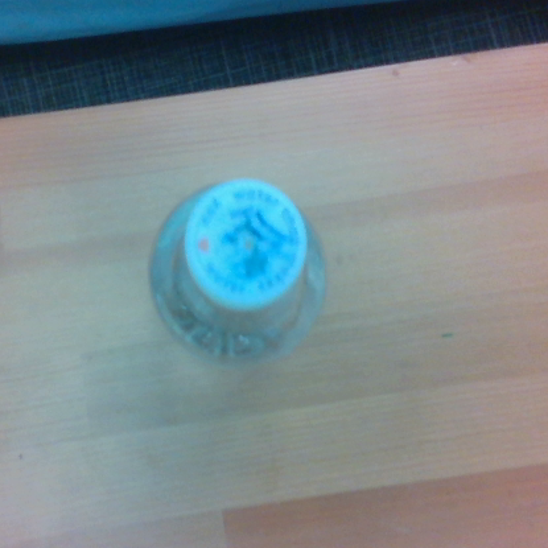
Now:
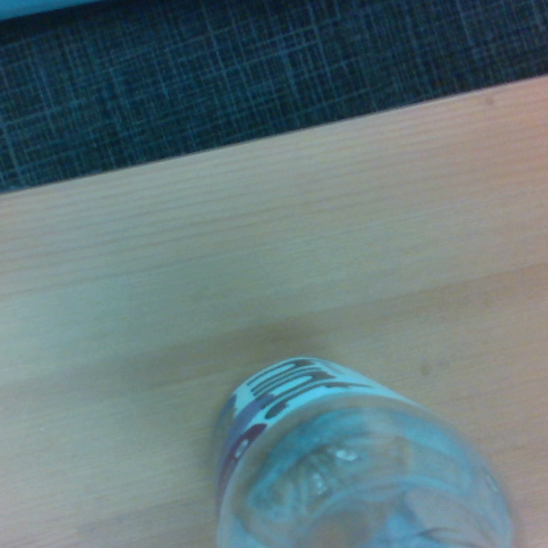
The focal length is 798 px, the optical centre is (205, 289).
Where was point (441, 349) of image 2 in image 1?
[353, 247]
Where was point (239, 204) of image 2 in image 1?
[215, 133]
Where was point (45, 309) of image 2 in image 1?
[71, 196]
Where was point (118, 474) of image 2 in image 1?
[113, 317]
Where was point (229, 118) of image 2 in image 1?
hidden
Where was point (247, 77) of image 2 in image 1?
hidden
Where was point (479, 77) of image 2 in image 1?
hidden
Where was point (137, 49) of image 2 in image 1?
[166, 80]
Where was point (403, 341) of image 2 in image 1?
[326, 239]
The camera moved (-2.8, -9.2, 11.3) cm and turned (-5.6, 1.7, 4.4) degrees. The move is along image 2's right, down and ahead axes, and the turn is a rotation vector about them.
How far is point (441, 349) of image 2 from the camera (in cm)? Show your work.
In image 1: (353, 247)
Lens distortion: small
Without the rotation = (353, 247) rotated by (5.6, -1.7, -4.4) degrees = (323, 158)
Disparity in y = 158 - 349 = -191 px
Pixels from centre = 158 - 289 = -131 px
Depth = (focal length * move down - pixels from centre * move ahead) / disparity = (798 * (-9.2) - (-131) * 11.3) / (-191) = (-7341.6 - (-1480.3)) / (-191) = -5861.3 / (-191) = 30.7 cm
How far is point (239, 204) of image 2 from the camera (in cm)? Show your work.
In image 1: (215, 133)
Lens distortion: small
Without the rotation = (215, 133) rotated by (5.6, -1.7, -4.4) degrees = (176, 51)
Disparity in y = 51 - 204 = -153 px
Pixels from centre = 51 - 289 = -238 px
Depth = (focal length * move down - pixels from centre * move ahead) / disparity = (798 * (-9.2) - (-238) * 11.3) / (-153) = (-7341.6 - (-2689.4)) / (-153) = -4652.2 / (-153) = 30.4 cm
